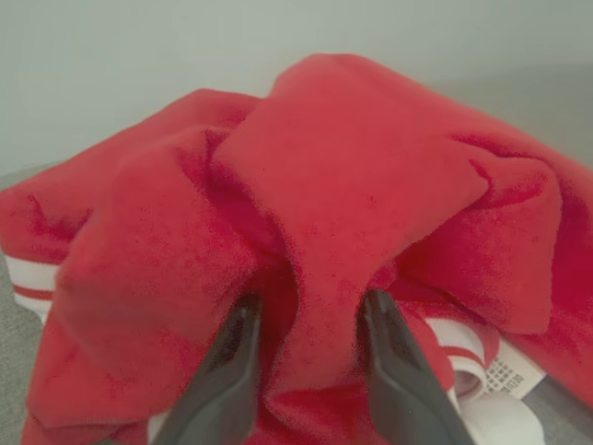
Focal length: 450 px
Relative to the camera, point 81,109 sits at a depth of 45.0 centimetres.
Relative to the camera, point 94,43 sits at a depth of 42.3 centimetres.
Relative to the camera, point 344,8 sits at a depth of 52.3 centimetres.
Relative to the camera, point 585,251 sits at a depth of 13.5 centimetres.
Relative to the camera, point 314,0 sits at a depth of 50.2 centimetres.
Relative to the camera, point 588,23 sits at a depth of 62.3 centimetres.
